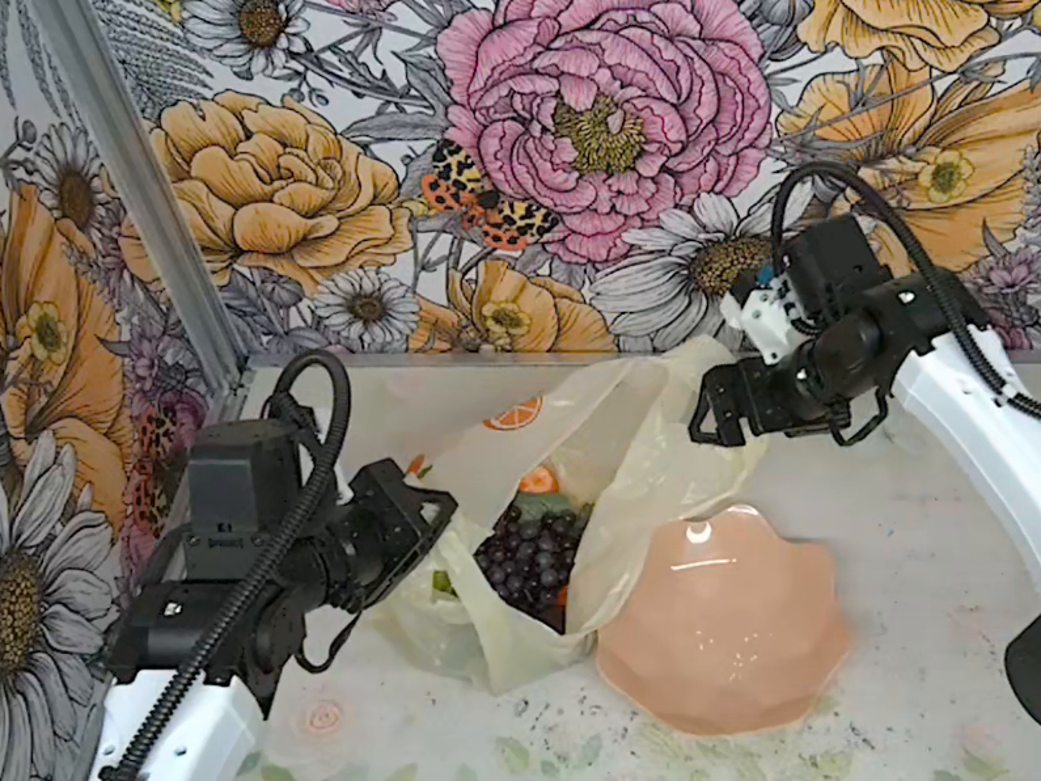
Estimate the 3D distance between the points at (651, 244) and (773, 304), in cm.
35.7
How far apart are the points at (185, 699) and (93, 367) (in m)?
0.65
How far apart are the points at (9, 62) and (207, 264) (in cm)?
32.7
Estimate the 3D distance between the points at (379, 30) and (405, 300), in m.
0.34
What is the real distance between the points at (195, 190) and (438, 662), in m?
0.61
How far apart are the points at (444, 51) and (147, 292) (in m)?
0.44
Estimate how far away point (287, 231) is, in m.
1.14
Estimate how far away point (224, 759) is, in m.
0.50
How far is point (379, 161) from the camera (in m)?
1.08
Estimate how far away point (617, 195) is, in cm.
110.9
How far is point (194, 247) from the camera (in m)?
1.15
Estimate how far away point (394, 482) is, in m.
0.68
